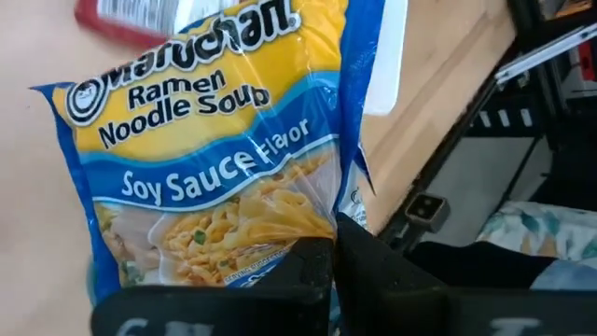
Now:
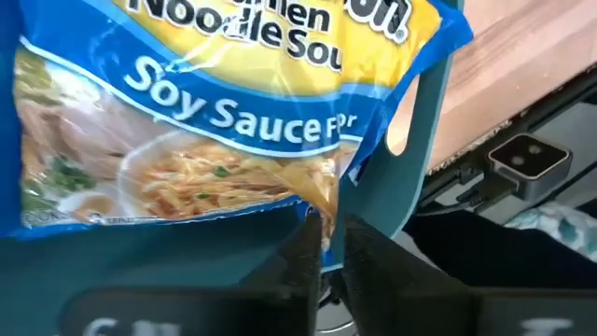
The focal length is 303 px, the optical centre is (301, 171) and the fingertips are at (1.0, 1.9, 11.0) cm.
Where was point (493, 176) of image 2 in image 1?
[413, 224]
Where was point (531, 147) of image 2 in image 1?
[425, 200]
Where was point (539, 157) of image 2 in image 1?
[430, 206]
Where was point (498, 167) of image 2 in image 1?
[413, 218]
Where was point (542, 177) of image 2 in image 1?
[434, 220]
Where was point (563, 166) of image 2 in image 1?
[444, 209]
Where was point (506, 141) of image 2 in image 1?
[412, 201]
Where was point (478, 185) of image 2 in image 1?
[407, 231]
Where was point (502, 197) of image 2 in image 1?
[421, 236]
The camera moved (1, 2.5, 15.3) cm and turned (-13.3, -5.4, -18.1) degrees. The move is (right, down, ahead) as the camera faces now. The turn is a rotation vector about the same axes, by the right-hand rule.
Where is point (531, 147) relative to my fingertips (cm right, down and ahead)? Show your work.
Match in image 1: (425, 200)
Lens distortion: small
Corrected for the turn = (425, 200) rotated by (13.3, 5.4, 18.1) degrees = (453, 173)
Disparity in x = 453 − 531 = -78 px
Pixels from centre = 453 − 301 = 152 px
Depth = (focal length × move right − pixels from centre × move ahead) / disparity = (303 × 1 − 152 × 15.3) / (-78) = (303 − 2325.6) / (-78) = -2022.6 / (-78) = 25.9 cm
Right of the camera ≈ 19.9 cm
Down from the camera ≈ -2.1 cm
From the fingertips = (right, down, depth) − fingertips = (19.9, -2.1, 25.9) − (1.0, 1.9, 11.0) = (18.9, -4.0, 14.9) cm
Between the fingers? no
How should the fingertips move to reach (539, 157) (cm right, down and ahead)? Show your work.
Match in image 1: (430, 206)
Lens distortion: small
Corrected for the turn = (430, 206) rotated by (13.3, 5.4, 18.1) degrees = (456, 181)
Disparity in x = 456 − 539 = -83 px
Pixels from centre = 456 − 301 = 155 px
Depth = (focal length × move right − pixels from centre × move ahead) / disparity = (303 × 1 − 155 × 15.3) / (-83) = (303 − 2371.5) / (-83) = -2068.5 / (-83) = 24.9 cm
Right of the camera ≈ 19.9 cm
Down from the camera ≈ -1.2 cm
From the fingertips = (right, down, depth) − fingertips = (19.9, -1.2, 24.9) − (1.0, 1.9, 11.0) = (18.9, -3.1, 13.9) cm
Between the fingers? no
